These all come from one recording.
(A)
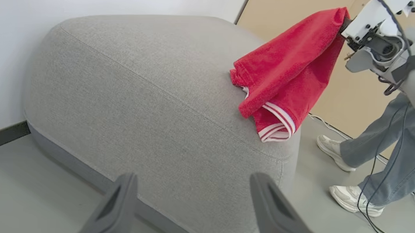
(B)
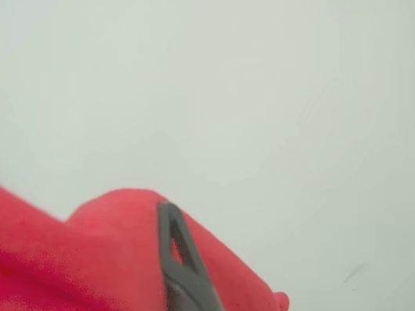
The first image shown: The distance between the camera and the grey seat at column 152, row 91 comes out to 49.9 centimeters.
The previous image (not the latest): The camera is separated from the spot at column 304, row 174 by 117.1 centimeters.
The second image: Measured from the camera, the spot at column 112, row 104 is 58.4 centimeters away.
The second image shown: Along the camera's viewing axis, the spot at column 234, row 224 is 66.6 centimeters out.
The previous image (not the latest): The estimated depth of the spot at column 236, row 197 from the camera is 47.9 centimeters.
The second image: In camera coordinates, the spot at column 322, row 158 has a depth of 55.8 centimeters.
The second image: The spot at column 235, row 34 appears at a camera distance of 55.2 centimeters.
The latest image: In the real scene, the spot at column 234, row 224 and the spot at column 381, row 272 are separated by 21.9 centimeters, point to point.
